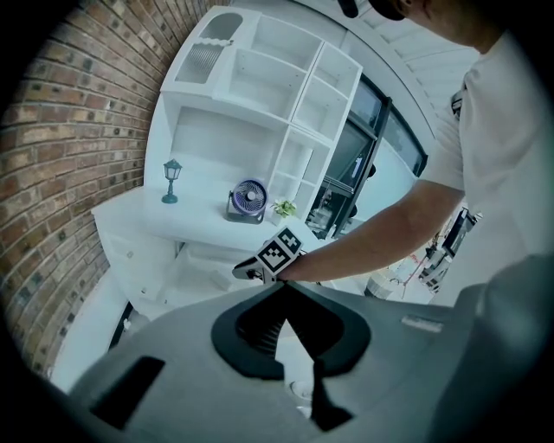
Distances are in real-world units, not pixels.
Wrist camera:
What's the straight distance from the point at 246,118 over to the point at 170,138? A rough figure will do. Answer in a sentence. The actual distance between the point at 246,118 and the point at 170,138 is close to 51 cm.
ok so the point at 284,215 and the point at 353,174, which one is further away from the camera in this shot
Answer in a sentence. Checking the point at 284,215 against the point at 353,174, the farther from the camera turns out to be the point at 353,174.
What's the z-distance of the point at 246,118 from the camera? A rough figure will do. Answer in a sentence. From the lens, the point at 246,118 is about 67 cm away.
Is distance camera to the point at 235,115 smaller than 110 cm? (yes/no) yes
